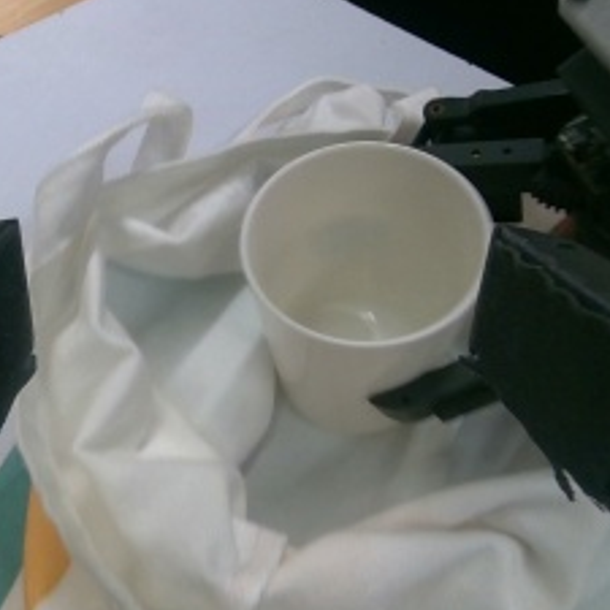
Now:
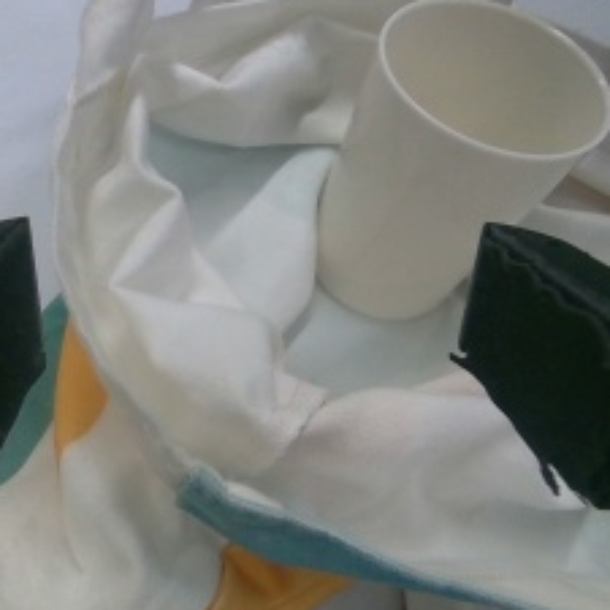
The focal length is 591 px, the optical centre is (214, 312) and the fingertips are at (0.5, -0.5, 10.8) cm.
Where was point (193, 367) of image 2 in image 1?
[155, 533]
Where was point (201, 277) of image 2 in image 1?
[162, 419]
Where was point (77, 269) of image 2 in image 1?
[41, 432]
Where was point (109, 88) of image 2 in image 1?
[65, 253]
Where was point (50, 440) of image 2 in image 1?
[21, 591]
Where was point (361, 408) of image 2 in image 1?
[317, 562]
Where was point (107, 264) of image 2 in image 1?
[71, 421]
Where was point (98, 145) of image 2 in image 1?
[59, 296]
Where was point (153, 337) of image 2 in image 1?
[115, 503]
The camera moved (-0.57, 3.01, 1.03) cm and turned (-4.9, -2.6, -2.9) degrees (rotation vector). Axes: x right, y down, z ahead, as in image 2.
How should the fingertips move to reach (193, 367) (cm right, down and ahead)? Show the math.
In image 1: (155, 533)
Lens distortion: small
Corrected for the turn = (155, 533) rotated by (4.9, 2.6, 2.9) degrees = (174, 474)
Disparity in y = 474 - 367 = 107 px
Pixels from centre = 474 - 312 = 162 px
Depth = (focal length × move down - pixels from centre × move ahead) / disparity = (591 × 3.01 - 162 × 1.03) / 107 = (1778.91 - 166.86) / 107 = 1612.05 / 107 = 15.1 cm
Right of the camera = (x - centre x) × depth / focal length = (193 - 214) × 15.1 / 591 = -0.5 cm
Down from the camera = (y - centre y) × depth / focal length = (367 - 312) × 15.1 / 591 = 1.4 cm
Offset = (right, down, depth) - fingertips = (-0.5, 1.4, 15.1) - (0.5, -0.5, 10.8) = (-1.0, 1.9, 4.3) cm
Is that point where the fingertips would close? no
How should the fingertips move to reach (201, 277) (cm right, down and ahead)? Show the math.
In image 1: (162, 419)
Lens distortion: small
Corrected for the turn = (162, 419) rotated by (4.9, 2.6, 2.9) degrees = (185, 365)
Disparity in y = 365 - 277 = 88 px
Pixels from centre = 365 - 312 = 53 px
Depth = (focal length × move down - pixels from centre × move ahead) / disparity = (591 × 3.01 - 53 × 1.03) / 88 = (1778.91 - 54.59) / 88 = 1724.32 / 88 = 19.6 cm
Right of the camera = (x - centre x) × depth / focal length = (201 - 214) × 19.6 / 591 = -0.4 cm
Down from the camera = (y - centre y) × depth / focal length = (277 - 312) × 19.6 / 591 = -1.2 cm
Offset = (right, down, depth) - fingertips = (-0.4, -1.2, 19.6) - (0.5, -0.5, 10.8) = (-0.9, -0.7, 8.8) cm
Is that point where the fingertips would close? no
